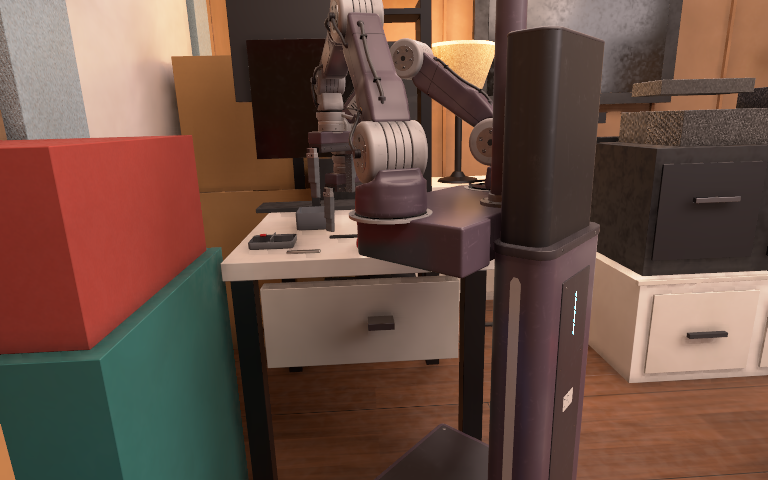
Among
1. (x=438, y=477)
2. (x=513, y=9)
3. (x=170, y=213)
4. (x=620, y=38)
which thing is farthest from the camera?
(x=620, y=38)

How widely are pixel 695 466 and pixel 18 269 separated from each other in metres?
1.861

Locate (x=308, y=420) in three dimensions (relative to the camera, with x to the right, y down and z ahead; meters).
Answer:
(-0.289, 0.690, 1.774)

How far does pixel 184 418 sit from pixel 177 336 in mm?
175

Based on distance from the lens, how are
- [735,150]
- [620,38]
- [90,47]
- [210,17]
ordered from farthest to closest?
1. [620,38]
2. [210,17]
3. [735,150]
4. [90,47]

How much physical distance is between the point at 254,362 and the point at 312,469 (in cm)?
48.9

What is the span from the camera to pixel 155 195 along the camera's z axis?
36.91 inches

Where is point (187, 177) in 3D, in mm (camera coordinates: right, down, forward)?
(-473, -150, 1117)

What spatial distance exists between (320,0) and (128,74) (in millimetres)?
808

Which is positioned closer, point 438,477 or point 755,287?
point 438,477

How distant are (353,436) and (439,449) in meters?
0.523

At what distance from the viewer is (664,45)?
11.179 ft

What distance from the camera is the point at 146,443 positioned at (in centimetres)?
79.4

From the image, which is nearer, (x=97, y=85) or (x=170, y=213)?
(x=170, y=213)

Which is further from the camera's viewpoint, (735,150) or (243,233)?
(243,233)

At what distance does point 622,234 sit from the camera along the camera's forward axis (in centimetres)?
205.0

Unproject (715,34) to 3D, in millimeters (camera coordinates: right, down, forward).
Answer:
(2545, -1578, 3562)

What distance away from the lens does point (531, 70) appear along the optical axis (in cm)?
67.2

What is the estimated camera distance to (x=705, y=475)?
145.1 centimetres

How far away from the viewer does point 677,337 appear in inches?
74.86

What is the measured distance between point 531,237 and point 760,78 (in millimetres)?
4217

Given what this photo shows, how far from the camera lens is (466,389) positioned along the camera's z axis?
1.351 m

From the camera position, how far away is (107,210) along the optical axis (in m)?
0.757
